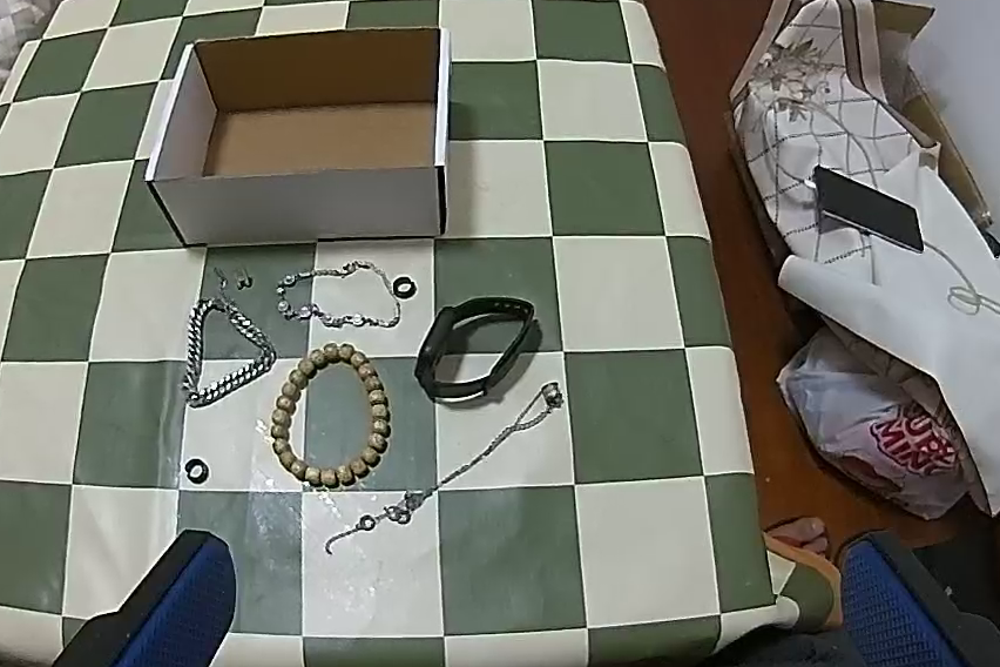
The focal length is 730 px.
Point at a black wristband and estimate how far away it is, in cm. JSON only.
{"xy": [448, 329], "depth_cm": 38.7}
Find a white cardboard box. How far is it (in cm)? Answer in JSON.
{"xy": [285, 137], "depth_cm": 46.6}
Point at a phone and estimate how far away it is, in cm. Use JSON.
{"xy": [846, 202], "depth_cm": 77.6}
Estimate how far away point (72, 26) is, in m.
0.51
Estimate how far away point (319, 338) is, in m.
0.41
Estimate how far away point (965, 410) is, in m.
0.63
